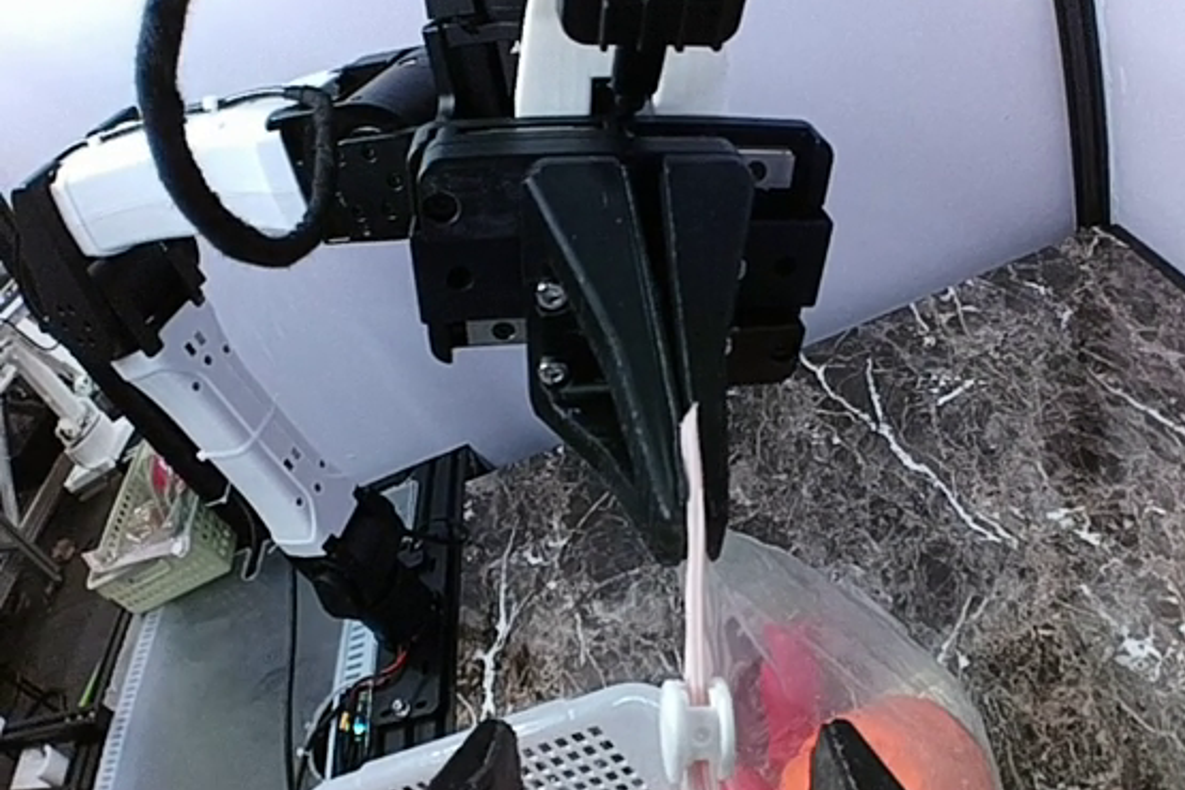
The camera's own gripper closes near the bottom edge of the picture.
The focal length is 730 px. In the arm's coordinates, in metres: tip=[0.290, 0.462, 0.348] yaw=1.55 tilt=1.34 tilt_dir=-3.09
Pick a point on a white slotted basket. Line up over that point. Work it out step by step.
White slotted basket: pixel (594, 786)
Going straight down, the gripper lands at: (674, 763)
Gap right in the image ≈ -0.145 m
Gap up in the image ≈ 0.107 m (measured in the arm's xy plane; from this camera angle, the point appears below the landing spot)
Image right, in the arm's axes = (cos(yaw), sin(yaw)) = (cos(1.55), sin(1.55)) = (0.021, 1.000)
Image up, in the arm's axes = (-sin(yaw), cos(yaw)) = (-1.000, 0.021)
Move = gap right × image right + gap up × image up = -0.145 × (0.021, 1.000) + 0.107 × (-1.000, 0.021) = (-0.110, -0.143) m
Goal = tip + move = (0.290, 0.462) + (-0.110, -0.143) = (0.180, 0.319) m
Distance to move = √((-0.110)² + (-0.143)²) = 0.180 m
Lined up already (within 0.02 m)? 0.180 ≥ 0.02, so no
